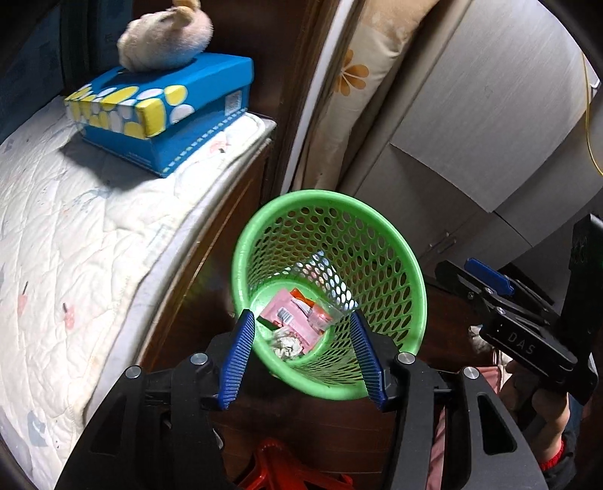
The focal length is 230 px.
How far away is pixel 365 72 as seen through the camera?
1.327 feet

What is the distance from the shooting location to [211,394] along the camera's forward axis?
6.3 cm

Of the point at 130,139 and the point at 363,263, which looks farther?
the point at 363,263

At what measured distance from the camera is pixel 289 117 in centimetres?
30.2

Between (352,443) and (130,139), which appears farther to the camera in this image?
(352,443)

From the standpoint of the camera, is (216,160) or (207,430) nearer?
(207,430)

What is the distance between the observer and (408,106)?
1.279 feet

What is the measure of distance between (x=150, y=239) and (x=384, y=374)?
7.51 inches

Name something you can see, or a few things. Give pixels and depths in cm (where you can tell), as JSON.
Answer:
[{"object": "blue tissue box", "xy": [170, 109], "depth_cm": 14.1}, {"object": "green perforated wastebasket", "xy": [377, 245], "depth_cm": 36.5}, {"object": "orange packet", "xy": [311, 303], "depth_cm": 48.7}, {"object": "crumpled tissue", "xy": [286, 345], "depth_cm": 40.6}, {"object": "pink wrapper", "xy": [292, 317], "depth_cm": 44.0}, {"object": "quilted mattress", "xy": [75, 234]}]

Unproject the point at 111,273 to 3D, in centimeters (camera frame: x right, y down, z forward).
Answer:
(-15.5, 1.4, 14.2)

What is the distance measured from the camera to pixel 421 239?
0.72 meters

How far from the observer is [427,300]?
0.93 m

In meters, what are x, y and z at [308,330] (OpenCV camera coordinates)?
(0.014, 0.146, 0.441)

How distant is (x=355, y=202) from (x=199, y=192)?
8.81 inches

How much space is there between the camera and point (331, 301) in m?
0.50

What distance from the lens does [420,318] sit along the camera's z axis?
0.29 meters

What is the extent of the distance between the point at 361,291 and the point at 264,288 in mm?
198

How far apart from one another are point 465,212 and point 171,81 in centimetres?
73.8
